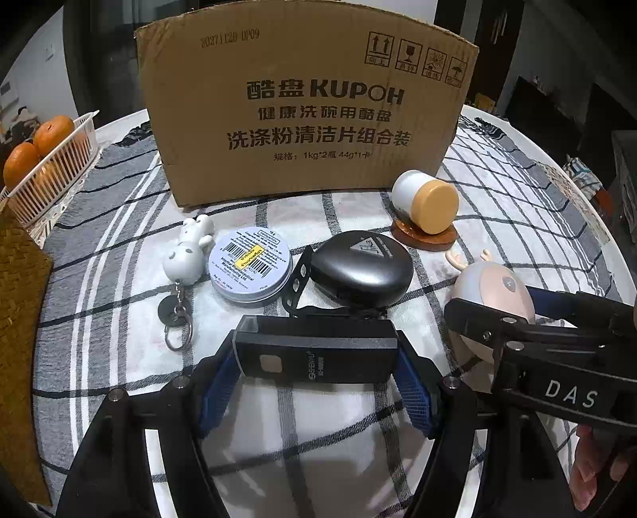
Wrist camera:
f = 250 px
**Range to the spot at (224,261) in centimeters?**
About 13.2 cm

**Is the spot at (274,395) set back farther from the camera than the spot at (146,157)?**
No

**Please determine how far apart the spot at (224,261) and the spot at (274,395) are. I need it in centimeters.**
About 7.7 cm

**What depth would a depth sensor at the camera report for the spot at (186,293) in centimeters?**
About 13.8 cm

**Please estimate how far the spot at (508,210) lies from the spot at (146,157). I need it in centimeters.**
About 44.9 cm

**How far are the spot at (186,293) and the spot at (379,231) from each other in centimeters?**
About 14.1 cm

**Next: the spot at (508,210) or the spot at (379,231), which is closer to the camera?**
The spot at (379,231)

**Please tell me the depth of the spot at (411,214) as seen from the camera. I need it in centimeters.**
About 16.1 cm

